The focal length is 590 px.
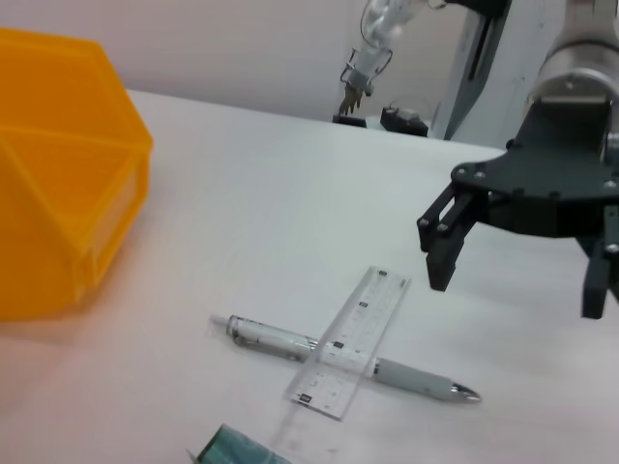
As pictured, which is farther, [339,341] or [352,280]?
[352,280]

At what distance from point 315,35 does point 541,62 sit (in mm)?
1391

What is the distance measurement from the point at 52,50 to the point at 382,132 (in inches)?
14.91

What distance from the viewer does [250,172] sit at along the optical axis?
20.20 inches

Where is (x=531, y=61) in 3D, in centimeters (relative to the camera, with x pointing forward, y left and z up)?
(181.3, -69.6, 52.9)

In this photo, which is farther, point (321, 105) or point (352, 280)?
point (321, 105)

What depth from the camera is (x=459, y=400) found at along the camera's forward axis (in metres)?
0.308

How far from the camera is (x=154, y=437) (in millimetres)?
265

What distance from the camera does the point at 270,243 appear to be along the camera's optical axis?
0.419m

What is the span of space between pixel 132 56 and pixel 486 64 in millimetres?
1450

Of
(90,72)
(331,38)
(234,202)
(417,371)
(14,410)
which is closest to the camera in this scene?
(14,410)

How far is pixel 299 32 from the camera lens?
2.133 ft

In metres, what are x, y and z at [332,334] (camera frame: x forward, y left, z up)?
(0.341, -0.017, -0.058)

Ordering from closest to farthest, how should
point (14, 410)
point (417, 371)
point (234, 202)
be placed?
point (14, 410), point (417, 371), point (234, 202)

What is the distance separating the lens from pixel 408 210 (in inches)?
19.49

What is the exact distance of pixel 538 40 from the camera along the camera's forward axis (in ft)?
5.841

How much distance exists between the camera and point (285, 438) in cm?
27.4

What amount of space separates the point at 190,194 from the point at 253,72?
259 millimetres

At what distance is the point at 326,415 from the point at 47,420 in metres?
0.128

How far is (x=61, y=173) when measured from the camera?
0.388 metres

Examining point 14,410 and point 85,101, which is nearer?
point 14,410

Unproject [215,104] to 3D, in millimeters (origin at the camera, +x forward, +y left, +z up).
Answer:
(646, 96, 142)

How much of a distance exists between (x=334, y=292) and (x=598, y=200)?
180mm
